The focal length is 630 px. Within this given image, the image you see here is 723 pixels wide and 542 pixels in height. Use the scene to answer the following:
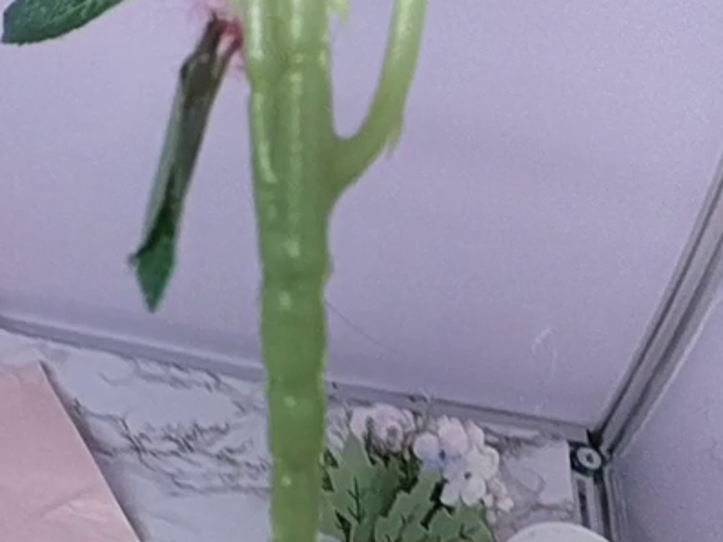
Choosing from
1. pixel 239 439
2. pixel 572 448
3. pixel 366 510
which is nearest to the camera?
pixel 366 510

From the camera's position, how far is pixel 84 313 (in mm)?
607

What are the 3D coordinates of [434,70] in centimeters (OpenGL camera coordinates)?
(5.6, 14.8, -44.7)

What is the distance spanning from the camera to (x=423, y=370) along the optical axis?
0.598m

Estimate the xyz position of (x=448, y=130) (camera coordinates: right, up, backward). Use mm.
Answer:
(68, 108, -471)

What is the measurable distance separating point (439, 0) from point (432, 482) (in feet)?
1.097

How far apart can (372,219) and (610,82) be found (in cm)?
22.1

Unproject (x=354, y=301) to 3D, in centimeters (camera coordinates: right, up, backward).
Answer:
(-0.7, -2.7, -56.5)

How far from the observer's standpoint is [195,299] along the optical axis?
58.2cm

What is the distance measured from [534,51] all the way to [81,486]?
0.477 metres

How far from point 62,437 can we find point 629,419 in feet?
1.733

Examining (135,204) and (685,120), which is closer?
(685,120)

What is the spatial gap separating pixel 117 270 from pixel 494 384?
1.256ft

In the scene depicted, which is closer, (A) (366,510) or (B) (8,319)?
(A) (366,510)

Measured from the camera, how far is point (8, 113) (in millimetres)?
493

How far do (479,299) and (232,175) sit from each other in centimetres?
23.8

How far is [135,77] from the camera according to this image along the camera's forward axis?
469 millimetres

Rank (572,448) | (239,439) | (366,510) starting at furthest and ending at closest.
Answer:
1. (572,448)
2. (239,439)
3. (366,510)

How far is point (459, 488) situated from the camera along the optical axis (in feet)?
1.339

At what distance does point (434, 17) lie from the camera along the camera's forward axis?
426mm

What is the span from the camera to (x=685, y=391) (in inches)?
19.62

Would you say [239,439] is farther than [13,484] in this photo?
Yes

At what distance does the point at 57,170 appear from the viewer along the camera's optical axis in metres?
0.522
